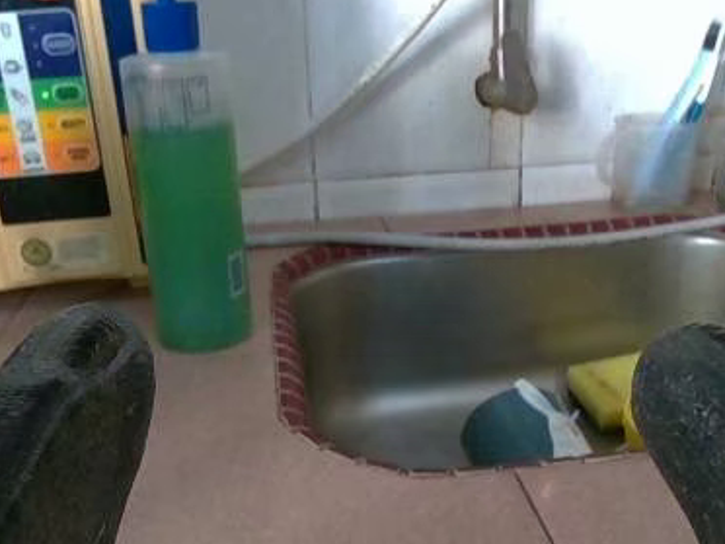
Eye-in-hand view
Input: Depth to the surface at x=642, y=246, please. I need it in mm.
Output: 664 millimeters
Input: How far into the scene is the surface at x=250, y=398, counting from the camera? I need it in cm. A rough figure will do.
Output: 41 centimeters
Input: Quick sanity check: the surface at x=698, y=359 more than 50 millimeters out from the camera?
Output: Yes
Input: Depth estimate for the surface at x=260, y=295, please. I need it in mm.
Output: 551 millimeters
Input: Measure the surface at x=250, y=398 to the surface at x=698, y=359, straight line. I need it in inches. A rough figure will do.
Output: 13 inches
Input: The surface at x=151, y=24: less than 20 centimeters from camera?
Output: No
